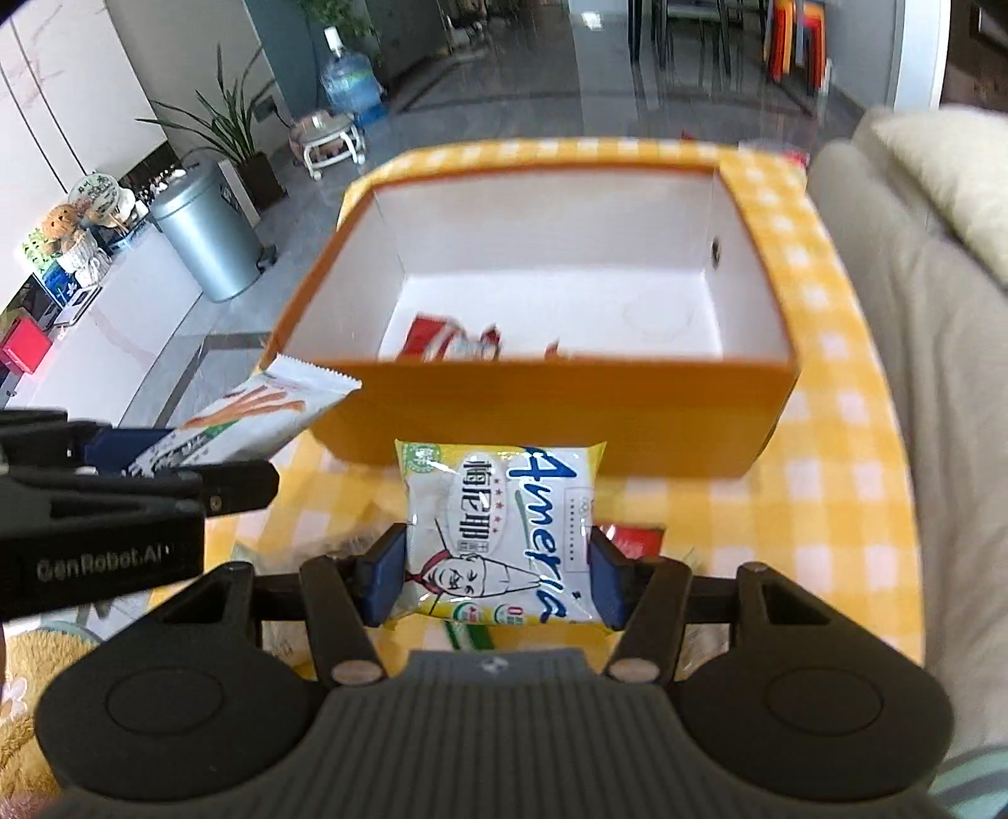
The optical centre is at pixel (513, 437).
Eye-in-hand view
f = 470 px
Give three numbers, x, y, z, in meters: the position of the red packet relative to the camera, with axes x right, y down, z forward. (0.080, 0.067, 0.255)
